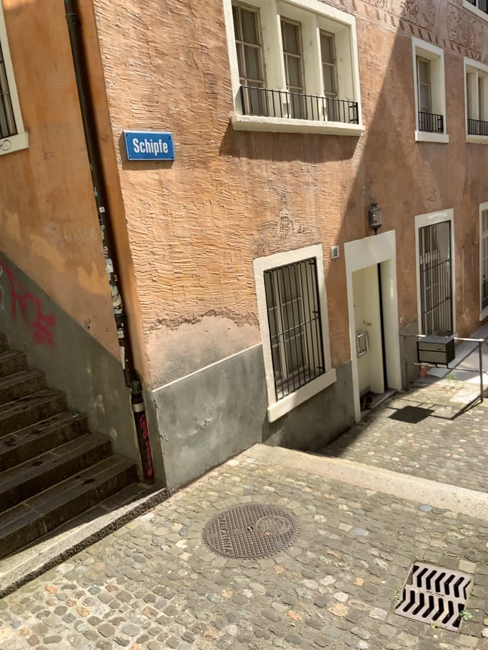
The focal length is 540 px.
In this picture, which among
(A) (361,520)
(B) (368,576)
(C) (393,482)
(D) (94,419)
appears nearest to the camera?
(B) (368,576)

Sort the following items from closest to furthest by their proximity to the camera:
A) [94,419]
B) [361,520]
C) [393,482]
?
[361,520]
[393,482]
[94,419]

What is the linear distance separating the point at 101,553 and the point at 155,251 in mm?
2319

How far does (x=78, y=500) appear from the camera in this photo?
4367 mm

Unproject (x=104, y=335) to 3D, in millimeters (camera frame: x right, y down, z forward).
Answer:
(-1196, 103, 4617)

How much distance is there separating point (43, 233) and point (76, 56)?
1.47 m

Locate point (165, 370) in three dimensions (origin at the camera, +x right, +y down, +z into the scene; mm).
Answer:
(-676, 404, 4605)

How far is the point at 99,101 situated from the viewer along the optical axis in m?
3.94

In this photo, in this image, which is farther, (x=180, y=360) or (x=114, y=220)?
(x=180, y=360)

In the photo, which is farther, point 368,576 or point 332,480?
point 332,480

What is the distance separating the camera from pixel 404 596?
317 cm

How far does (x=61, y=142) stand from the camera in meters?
4.32

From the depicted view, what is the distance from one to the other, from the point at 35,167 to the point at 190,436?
265cm

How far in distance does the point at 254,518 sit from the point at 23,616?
169 cm

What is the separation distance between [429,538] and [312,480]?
119 centimetres

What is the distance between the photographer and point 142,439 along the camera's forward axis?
15.1ft

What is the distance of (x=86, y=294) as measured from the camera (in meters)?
4.67

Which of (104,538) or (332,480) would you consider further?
(332,480)

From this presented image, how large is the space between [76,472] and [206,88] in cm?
351

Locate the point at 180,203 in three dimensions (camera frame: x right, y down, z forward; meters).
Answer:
(-0.55, -1.02, 4.62)

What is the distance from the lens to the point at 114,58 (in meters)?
4.00

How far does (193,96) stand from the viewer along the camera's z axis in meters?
4.67

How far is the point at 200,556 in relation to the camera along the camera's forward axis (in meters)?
3.76
